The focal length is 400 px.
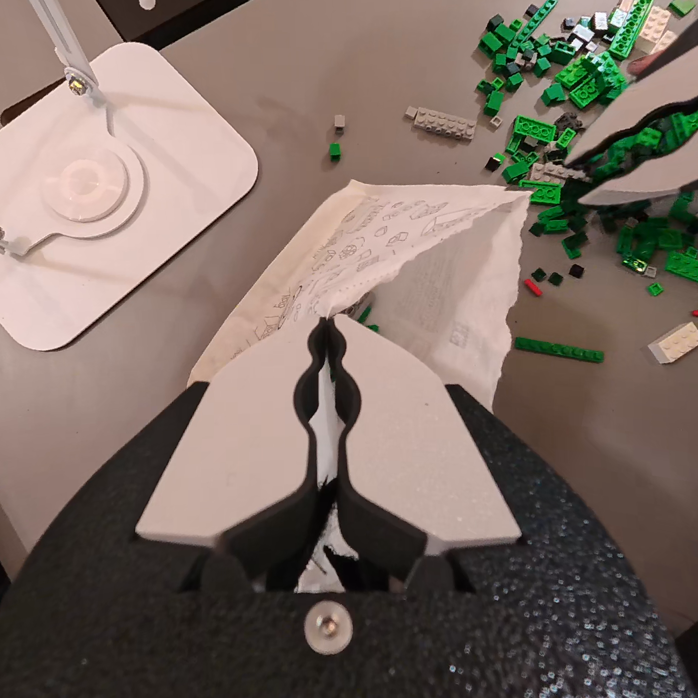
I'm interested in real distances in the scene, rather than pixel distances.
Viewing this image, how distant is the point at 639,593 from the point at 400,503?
0.035 m

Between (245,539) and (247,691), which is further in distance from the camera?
(245,539)

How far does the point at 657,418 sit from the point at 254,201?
343 mm

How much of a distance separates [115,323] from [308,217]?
0.166 metres

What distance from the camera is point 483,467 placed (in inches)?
3.04

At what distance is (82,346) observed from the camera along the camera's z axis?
28.3cm

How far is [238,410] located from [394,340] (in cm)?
10.0

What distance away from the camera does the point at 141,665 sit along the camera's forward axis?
45 mm

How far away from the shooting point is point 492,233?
160 millimetres

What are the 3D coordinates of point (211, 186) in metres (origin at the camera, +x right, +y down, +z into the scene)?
(-0.108, -0.126, 0.305)

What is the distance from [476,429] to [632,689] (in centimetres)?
4.3

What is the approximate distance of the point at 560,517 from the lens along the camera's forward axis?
69mm

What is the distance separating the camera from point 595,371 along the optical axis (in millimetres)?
312

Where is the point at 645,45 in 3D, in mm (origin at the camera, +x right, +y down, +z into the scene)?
(244, -253, 351)

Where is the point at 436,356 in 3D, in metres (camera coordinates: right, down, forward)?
(0.034, 0.003, 0.165)

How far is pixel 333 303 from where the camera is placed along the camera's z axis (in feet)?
0.455

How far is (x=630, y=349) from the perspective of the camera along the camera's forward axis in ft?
1.040

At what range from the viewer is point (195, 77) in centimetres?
32.0

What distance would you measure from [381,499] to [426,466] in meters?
0.012
